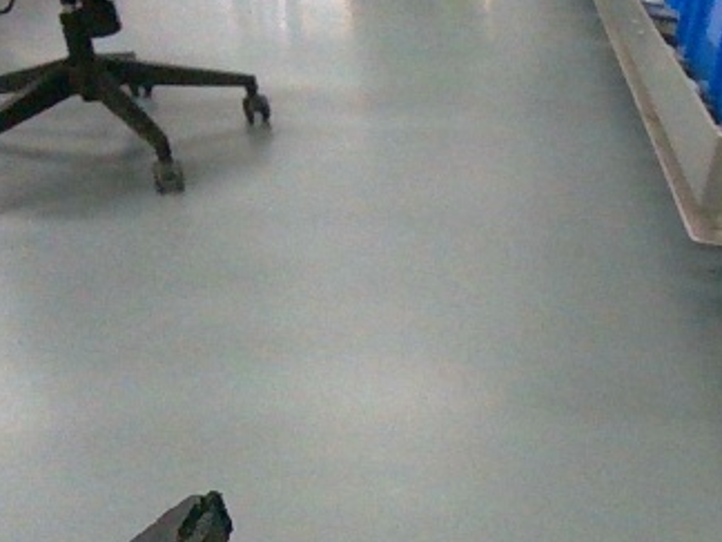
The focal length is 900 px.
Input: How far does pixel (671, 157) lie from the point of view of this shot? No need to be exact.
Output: 0.9 m
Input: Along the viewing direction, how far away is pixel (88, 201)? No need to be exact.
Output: 1.6 m
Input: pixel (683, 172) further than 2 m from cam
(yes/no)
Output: no
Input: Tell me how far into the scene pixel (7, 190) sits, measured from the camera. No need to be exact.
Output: 1.7 m
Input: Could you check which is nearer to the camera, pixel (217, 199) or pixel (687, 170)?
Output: pixel (687, 170)
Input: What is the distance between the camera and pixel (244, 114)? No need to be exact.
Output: 2.0 m
